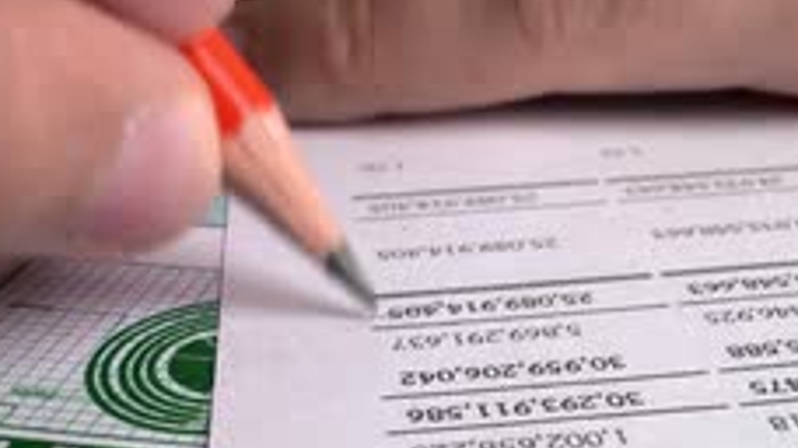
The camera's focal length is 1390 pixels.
Operator: Can you estimate how wide the pencil at (271, 162) actually is, in meters? Leave out the unit.
Robot: 0.007
Operator: I want to know how far the pencil at (271, 162) is from the camera. Use meters. Leave out the unit.
Robot: 0.127
